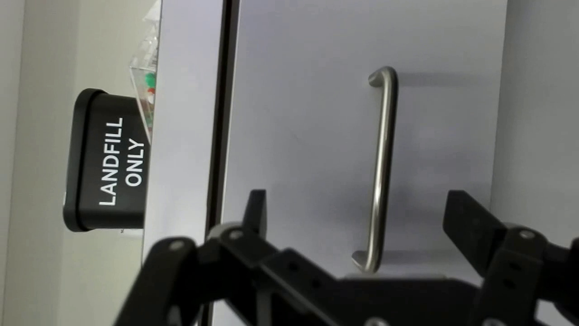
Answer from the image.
Judging by eye, point [351, 207] is 185 mm from the camera.
In terms of distance to the camera, between point [202, 227] and point [28, 149] the larger belongs to point [28, 149].
The picture puts point [309, 151] at a depth of 183 mm.
The picture puts point [182, 139] at a depth of 207 mm.
Seen from the camera, point [166, 81] lies at a depth of 206 mm.
The distance separating point [254, 113] and point [309, 151] is roughly 36 mm.
Point [254, 113] sits 181 mm from the camera.
